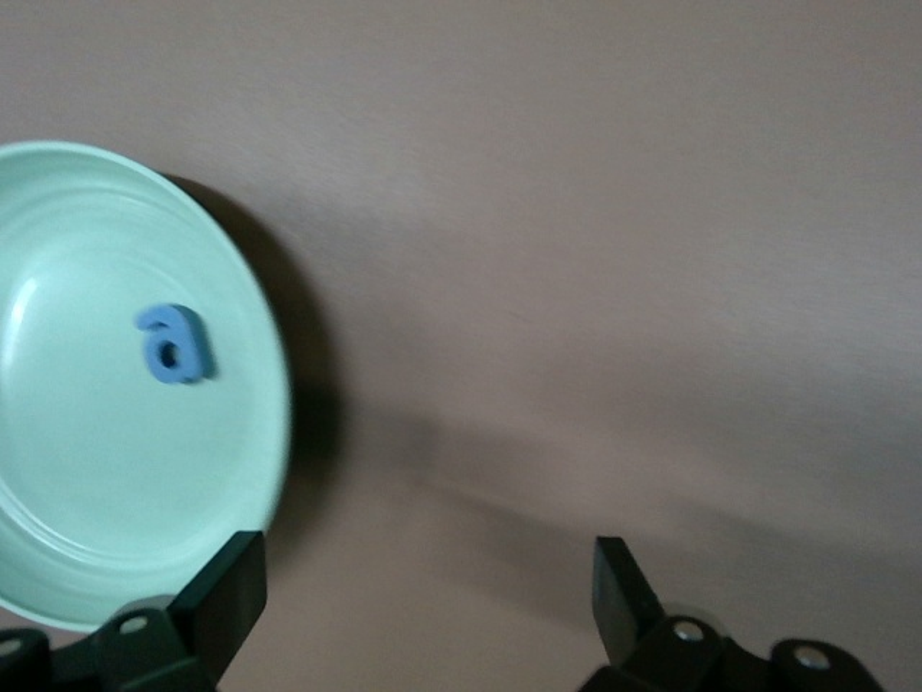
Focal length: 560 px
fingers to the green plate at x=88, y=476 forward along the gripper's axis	0.088 m
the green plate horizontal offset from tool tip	Left: 0.162 m
